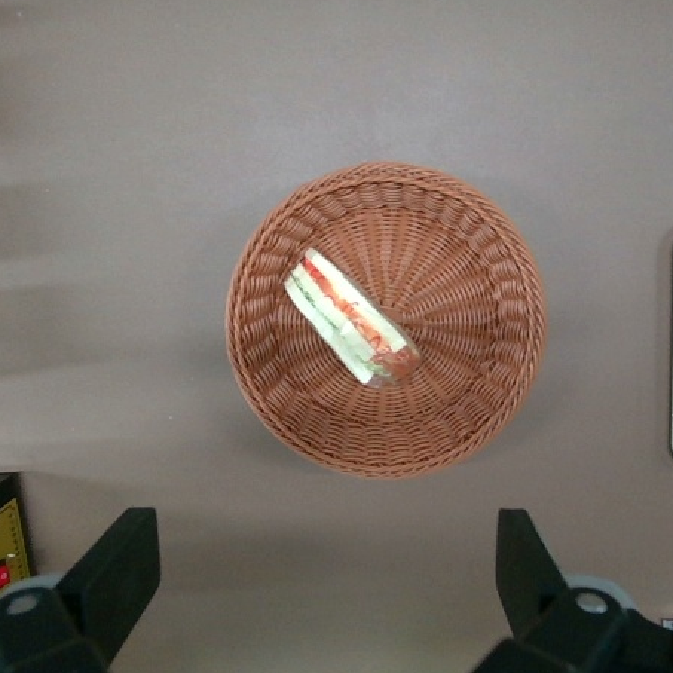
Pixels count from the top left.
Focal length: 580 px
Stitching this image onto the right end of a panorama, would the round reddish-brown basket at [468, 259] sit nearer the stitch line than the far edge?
No
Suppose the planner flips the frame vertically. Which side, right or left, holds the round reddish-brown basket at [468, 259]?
Right
